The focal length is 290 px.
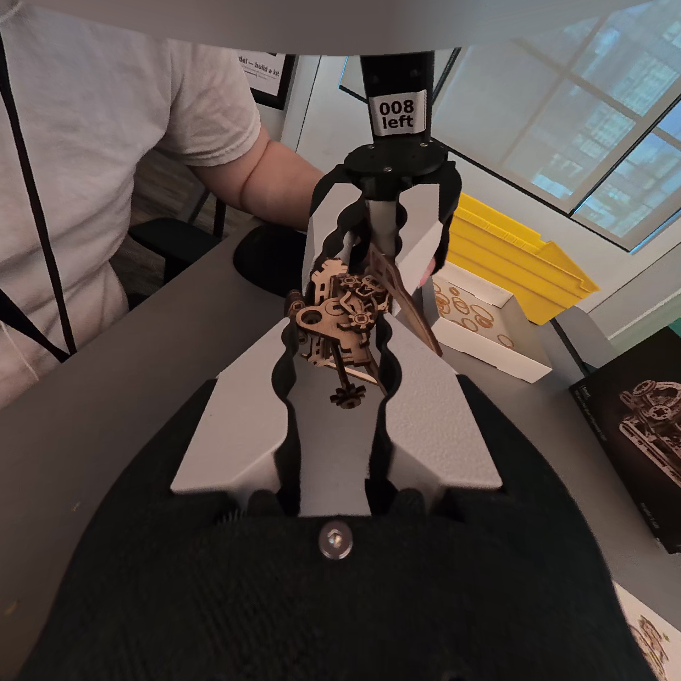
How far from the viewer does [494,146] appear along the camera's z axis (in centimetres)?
236.6

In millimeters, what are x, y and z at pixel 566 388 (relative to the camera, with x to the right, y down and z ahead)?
(330, 70, 416)

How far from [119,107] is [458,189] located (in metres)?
0.24

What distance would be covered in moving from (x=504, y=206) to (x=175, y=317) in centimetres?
306.4

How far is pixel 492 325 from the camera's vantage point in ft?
1.51

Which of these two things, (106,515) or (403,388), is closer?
(106,515)

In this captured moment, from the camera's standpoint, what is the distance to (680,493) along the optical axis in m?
0.27

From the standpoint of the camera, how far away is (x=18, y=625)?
0.11 meters

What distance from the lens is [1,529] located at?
0.13 metres

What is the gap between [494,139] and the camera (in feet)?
7.67

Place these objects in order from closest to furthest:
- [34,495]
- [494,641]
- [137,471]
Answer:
1. [494,641]
2. [137,471]
3. [34,495]

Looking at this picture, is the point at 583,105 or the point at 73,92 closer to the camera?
the point at 73,92

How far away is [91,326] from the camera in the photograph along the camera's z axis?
250mm

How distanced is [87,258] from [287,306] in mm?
193

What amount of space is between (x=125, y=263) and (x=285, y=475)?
4.954 feet

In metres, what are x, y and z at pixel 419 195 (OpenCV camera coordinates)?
(0.050, -0.091, 0.179)

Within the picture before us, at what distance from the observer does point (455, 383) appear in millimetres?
90

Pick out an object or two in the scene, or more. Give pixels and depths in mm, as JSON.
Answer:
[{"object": "shaft", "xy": [342, 370], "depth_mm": 139}, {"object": "model", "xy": [331, 324], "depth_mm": 137}, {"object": "flat wooden strip", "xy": [413, 305], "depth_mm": 135}, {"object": "black kit box", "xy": [644, 424], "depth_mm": 318}]
